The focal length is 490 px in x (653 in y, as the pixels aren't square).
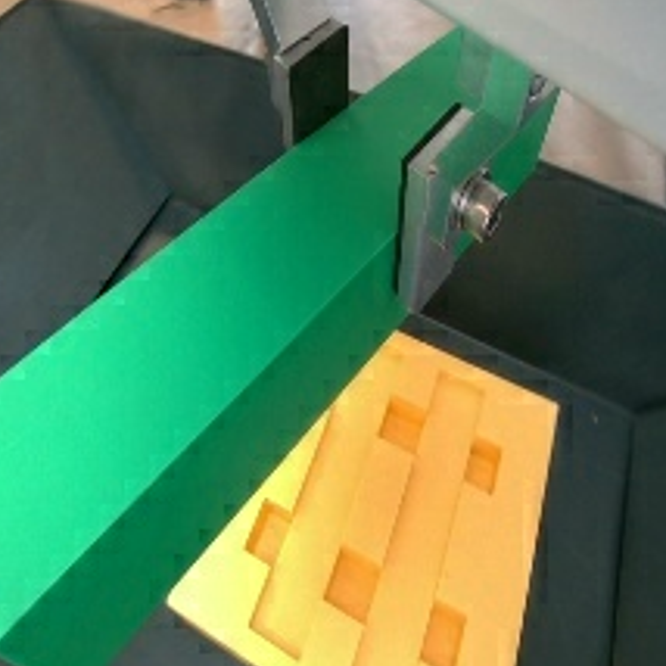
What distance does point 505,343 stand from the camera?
18.74 inches

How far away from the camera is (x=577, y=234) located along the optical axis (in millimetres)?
385

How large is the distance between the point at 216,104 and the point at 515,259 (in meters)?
0.31

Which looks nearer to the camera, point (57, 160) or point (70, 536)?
point (70, 536)

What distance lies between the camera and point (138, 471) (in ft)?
0.33

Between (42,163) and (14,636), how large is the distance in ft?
1.67

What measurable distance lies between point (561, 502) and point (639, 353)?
0.387 ft

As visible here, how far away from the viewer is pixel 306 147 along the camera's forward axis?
0.15m

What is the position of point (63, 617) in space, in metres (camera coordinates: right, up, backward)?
(-0.053, -0.042, -0.096)

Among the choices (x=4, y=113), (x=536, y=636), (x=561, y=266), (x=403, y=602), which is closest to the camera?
(x=403, y=602)

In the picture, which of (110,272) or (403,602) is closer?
(403,602)

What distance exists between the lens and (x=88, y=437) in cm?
10.3

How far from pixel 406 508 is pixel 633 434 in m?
0.23

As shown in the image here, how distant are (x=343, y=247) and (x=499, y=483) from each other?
28.7cm

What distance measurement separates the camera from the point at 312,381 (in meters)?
0.14

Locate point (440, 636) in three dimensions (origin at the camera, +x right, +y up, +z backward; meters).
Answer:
(0.076, -0.162, -0.343)

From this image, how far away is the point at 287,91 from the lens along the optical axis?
144 mm

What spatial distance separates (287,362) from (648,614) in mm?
370

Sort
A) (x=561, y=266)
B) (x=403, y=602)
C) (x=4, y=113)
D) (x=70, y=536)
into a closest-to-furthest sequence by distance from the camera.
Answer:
1. (x=70, y=536)
2. (x=403, y=602)
3. (x=561, y=266)
4. (x=4, y=113)

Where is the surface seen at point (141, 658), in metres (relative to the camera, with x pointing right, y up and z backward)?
(-0.147, -0.187, -0.373)

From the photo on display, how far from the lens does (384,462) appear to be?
380 mm

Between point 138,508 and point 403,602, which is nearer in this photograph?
point 138,508

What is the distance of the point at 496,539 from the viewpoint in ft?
1.15
